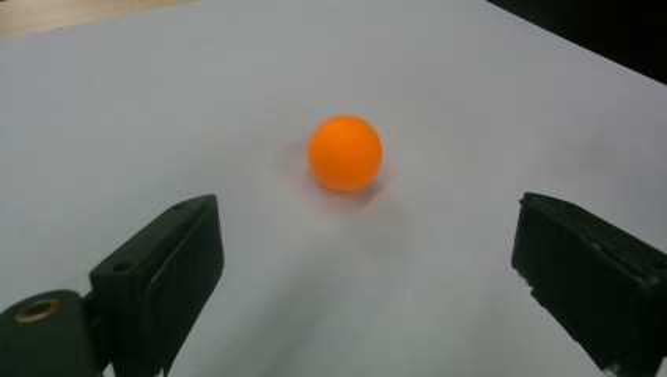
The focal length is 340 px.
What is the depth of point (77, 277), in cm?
13.7
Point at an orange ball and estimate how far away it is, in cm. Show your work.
Position in the image: (343, 153)
Edge pixels: (344, 115), (344, 190)
Apparent size = 190 - 115 = 75 px
Physical size: about 3.8 cm
Distance = focal length * physical size / apparent size = 340 * 3.8 / 75 = 17.2 cm
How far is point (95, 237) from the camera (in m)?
0.149
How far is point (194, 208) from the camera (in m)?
0.083
